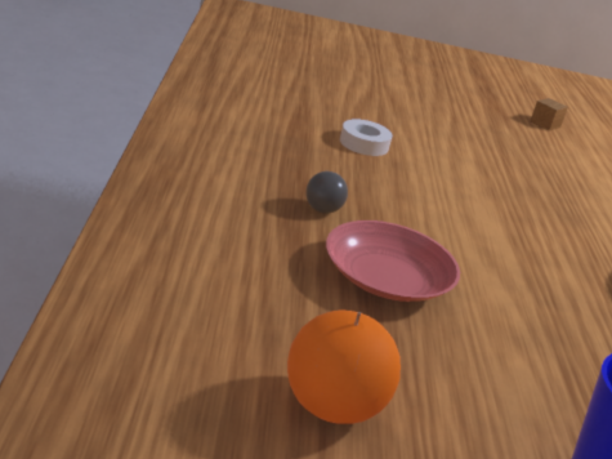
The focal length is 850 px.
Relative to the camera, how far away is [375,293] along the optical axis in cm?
73.0

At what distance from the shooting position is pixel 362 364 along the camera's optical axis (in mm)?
566

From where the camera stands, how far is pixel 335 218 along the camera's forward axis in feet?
2.828

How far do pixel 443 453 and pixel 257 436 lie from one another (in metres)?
0.133

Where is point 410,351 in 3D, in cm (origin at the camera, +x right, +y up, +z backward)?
(8.5, -9.9, -69.6)

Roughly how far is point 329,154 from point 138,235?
1.005 feet

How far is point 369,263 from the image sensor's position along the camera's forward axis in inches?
31.19

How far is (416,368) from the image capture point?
0.679 metres

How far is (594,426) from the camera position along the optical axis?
20.77 inches

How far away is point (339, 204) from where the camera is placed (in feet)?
2.782

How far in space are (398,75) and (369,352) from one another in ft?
2.605

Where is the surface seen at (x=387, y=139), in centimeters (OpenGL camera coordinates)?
(9.7, 10.7, -101.6)

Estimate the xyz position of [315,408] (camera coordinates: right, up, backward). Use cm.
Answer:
(0.6, -12.0, -57.9)

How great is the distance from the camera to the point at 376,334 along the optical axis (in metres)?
0.583

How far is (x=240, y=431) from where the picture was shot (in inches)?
22.81
